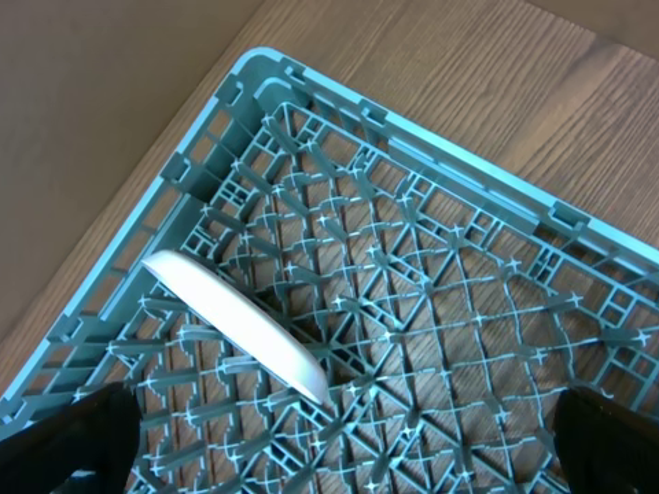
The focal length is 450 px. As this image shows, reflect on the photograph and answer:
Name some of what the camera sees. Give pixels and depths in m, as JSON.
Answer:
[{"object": "rack", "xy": [488, 275], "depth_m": 0.436}]

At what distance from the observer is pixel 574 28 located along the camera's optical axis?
18.41 inches

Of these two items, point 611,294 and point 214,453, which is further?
point 214,453

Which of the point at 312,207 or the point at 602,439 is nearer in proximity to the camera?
the point at 602,439

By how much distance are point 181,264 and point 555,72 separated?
0.424 meters

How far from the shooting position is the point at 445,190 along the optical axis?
1.495 feet

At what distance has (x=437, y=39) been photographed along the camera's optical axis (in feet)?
1.660

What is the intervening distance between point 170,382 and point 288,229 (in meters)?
0.203

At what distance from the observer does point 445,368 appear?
0.430m

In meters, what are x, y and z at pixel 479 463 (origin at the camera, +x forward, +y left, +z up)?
(0.404, -0.139, -0.199)

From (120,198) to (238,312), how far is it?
13.14 inches

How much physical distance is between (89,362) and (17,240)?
15.9 cm

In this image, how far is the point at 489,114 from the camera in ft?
1.553

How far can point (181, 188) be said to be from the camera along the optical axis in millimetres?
473

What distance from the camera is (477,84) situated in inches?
19.04

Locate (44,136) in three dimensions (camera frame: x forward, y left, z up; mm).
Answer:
(456, 287, 112)

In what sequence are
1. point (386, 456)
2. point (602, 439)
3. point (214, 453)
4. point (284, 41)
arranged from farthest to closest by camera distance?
point (284, 41), point (214, 453), point (386, 456), point (602, 439)

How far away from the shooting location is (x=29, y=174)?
47.0cm
